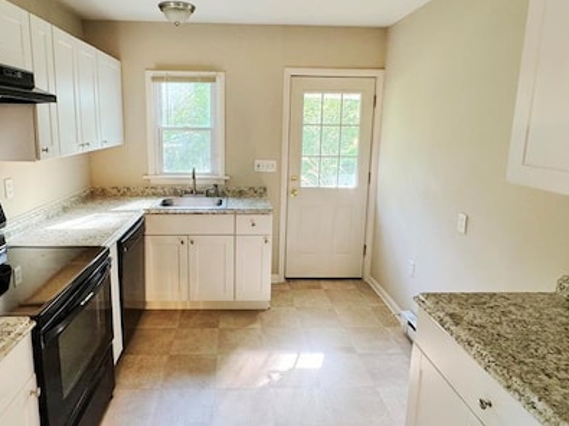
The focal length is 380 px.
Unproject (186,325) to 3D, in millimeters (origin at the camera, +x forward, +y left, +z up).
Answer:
(3056, 811, -904)

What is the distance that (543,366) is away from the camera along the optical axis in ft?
4.08

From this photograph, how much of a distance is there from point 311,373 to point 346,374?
0.22 metres

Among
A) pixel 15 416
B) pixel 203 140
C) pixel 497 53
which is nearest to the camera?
pixel 15 416

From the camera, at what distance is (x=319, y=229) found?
12.9 feet

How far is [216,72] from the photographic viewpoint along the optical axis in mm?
3393

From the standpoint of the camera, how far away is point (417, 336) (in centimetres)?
173

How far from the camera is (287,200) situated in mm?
3800

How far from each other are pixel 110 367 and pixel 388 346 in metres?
1.94

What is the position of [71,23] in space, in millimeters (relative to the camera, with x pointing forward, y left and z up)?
(2871, 1794, 1593)

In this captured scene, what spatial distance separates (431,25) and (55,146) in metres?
2.71

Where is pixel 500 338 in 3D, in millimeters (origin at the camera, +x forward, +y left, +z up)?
(1376, -706, -410)

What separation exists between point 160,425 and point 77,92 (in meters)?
2.11

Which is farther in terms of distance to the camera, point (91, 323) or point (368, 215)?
point (368, 215)

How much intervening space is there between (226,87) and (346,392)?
267 cm

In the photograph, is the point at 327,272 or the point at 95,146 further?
the point at 327,272

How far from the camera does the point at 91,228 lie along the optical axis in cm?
236

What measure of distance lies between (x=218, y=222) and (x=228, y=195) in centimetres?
62

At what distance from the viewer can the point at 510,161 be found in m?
1.50

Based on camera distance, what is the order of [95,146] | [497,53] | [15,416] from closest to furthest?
[15,416] → [497,53] → [95,146]

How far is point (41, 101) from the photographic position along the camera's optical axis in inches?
65.3

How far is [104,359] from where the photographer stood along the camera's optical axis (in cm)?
206

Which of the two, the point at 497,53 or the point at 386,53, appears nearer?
the point at 497,53
